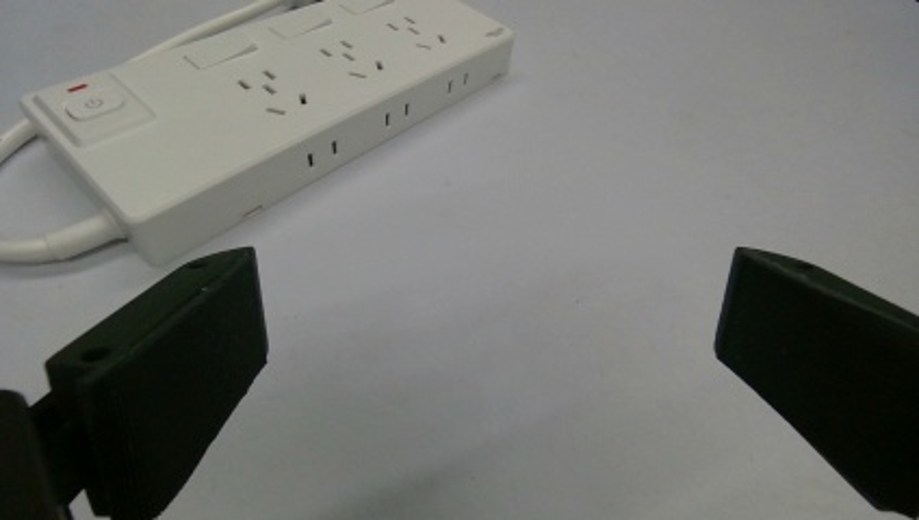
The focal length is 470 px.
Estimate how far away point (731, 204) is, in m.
0.234
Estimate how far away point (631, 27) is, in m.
0.340
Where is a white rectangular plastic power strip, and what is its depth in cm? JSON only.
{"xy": [200, 131], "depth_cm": 18.3}
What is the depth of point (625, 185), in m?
0.232
